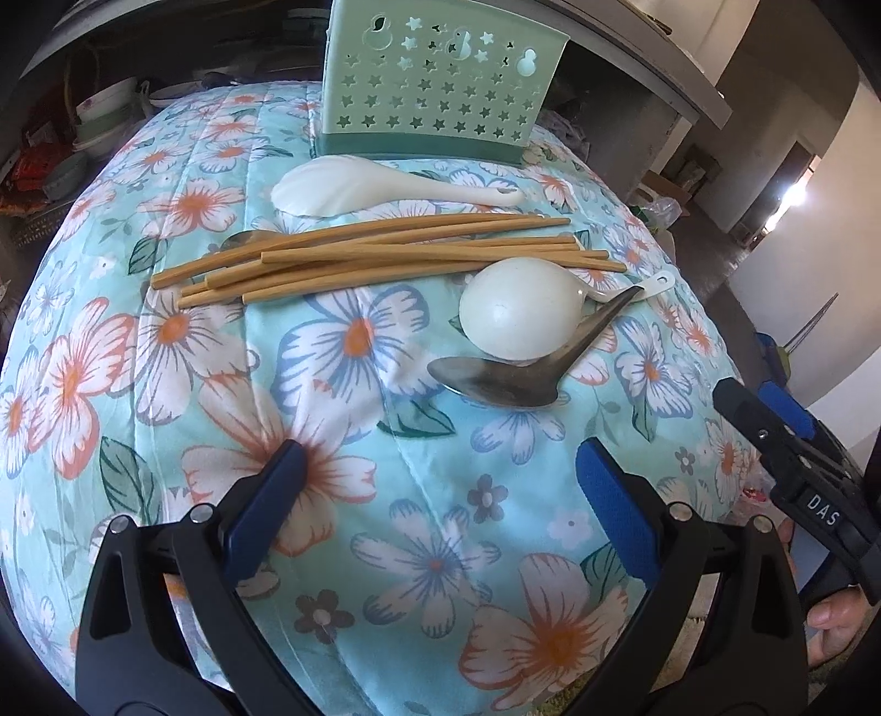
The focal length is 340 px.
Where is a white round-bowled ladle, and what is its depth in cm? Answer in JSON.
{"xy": [517, 314], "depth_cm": 14.2}
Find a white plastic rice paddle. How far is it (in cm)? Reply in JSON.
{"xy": [352, 184], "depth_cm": 17.9}
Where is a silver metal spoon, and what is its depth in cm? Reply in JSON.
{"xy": [495, 378], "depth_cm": 13.6}
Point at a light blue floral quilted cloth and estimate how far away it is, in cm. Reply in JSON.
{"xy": [385, 522], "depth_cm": 9.1}
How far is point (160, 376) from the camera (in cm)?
8.8
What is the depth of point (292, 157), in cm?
19.7
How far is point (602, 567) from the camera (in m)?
0.10
